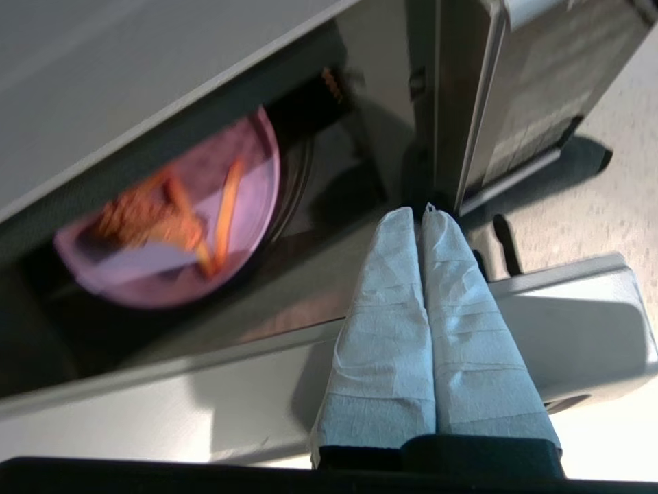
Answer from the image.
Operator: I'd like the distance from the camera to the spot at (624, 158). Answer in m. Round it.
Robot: Along the camera's viewing axis, the spot at (624, 158) is 0.36 m out.
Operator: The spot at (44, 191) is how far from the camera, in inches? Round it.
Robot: The camera is separated from the spot at (44, 191) by 5 in.
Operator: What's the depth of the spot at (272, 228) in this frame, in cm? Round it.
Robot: In camera coordinates, the spot at (272, 228) has a depth of 39 cm.
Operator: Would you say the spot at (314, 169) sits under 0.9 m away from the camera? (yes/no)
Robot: yes
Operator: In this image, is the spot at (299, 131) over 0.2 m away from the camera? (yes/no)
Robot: yes
